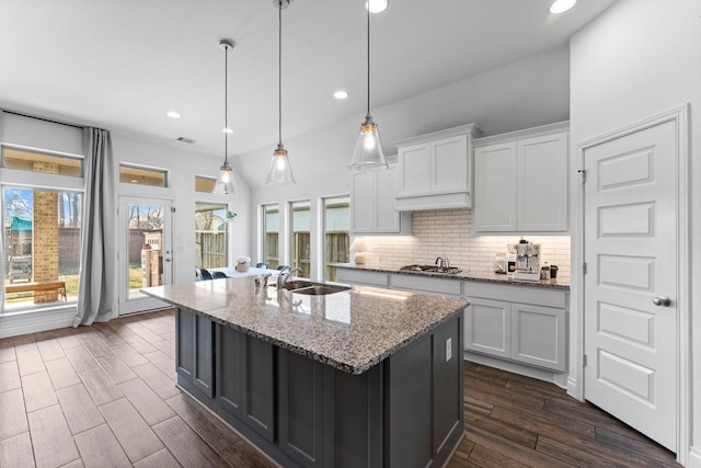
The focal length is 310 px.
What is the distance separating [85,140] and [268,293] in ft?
14.9

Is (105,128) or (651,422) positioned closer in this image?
(651,422)

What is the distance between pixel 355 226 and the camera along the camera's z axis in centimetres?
472

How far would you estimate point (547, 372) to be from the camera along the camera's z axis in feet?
9.54

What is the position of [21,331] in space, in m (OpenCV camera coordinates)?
(-4.63, 1.37, 4.34)

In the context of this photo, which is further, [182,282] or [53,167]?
[182,282]

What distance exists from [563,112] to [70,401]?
5295 mm

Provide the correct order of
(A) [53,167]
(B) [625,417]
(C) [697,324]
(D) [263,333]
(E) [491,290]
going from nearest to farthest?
(D) [263,333] → (C) [697,324] → (B) [625,417] → (E) [491,290] → (A) [53,167]

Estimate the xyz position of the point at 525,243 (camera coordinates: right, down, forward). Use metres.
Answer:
(1.78, 0.10, 3.13)

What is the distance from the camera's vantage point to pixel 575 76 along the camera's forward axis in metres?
2.65

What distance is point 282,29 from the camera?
8.27ft

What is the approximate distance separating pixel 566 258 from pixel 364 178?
2.70m

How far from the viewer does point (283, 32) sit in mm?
2553

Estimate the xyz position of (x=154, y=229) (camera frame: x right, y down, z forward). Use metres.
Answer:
(-3.57, -0.08, 5.63)

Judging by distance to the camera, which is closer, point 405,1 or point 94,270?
point 405,1

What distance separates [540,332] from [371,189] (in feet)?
8.85

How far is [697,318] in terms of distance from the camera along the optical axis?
5.98ft

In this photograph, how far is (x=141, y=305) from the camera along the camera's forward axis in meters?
5.45

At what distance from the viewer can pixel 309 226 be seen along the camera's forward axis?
20.0 feet

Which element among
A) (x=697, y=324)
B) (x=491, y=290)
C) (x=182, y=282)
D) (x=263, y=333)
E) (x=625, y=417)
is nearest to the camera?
(x=263, y=333)

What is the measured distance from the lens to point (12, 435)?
2.16 meters

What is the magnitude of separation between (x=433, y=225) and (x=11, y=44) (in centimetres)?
463

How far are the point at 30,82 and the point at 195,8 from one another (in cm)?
263
